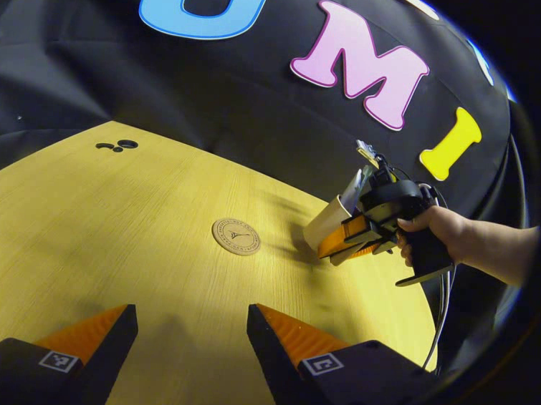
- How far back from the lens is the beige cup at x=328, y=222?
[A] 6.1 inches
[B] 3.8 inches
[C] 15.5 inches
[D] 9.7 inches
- C
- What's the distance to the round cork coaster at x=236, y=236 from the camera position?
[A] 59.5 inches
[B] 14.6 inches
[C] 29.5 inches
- B
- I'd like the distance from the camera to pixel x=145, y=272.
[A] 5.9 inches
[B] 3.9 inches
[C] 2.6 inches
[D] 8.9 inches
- D
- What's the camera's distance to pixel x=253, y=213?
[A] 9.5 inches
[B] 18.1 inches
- B
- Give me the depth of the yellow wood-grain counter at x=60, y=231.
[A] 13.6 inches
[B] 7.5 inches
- B
